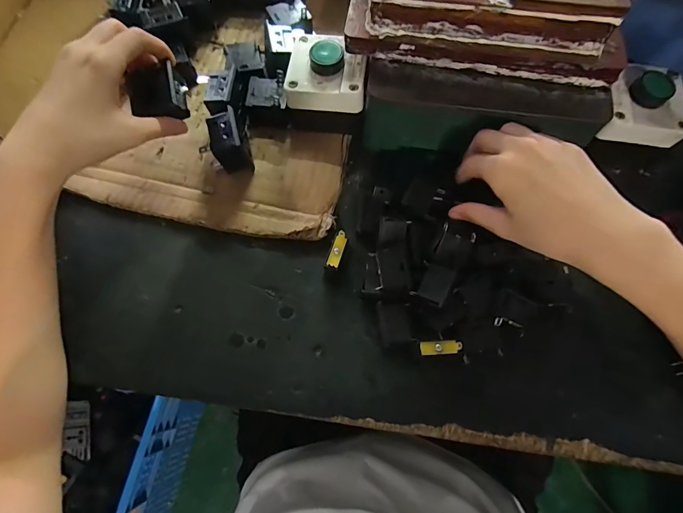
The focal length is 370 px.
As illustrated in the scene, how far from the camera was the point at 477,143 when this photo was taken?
290 mm

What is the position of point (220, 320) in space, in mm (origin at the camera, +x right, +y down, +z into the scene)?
(-98, 52, 302)

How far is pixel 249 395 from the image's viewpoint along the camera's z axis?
11.07 inches

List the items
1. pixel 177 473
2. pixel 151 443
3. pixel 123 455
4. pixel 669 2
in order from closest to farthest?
pixel 669 2, pixel 151 443, pixel 123 455, pixel 177 473

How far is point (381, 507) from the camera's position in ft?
1.08

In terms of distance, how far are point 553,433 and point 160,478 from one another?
30.65 inches

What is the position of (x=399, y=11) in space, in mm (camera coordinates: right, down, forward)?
(43, -182, 278)

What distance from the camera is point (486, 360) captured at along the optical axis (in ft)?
0.94

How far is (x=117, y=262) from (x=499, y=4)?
356mm

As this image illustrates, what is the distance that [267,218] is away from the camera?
329mm

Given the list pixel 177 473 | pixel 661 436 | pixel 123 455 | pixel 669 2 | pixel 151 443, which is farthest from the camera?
pixel 177 473

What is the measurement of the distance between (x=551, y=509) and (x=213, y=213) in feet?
3.42

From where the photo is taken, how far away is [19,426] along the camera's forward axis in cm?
24.4

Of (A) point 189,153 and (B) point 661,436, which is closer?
(B) point 661,436

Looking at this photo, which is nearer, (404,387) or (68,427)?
(404,387)

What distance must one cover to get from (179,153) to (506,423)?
0.36m

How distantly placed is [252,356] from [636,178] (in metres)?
0.37

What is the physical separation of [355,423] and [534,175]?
213mm

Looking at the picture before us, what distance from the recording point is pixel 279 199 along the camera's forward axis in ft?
1.10

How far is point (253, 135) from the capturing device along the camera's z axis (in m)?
0.36

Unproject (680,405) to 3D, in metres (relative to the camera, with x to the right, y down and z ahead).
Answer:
(0.251, 0.110, 0.276)

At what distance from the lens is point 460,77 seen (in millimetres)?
303

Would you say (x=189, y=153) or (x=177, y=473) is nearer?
(x=189, y=153)
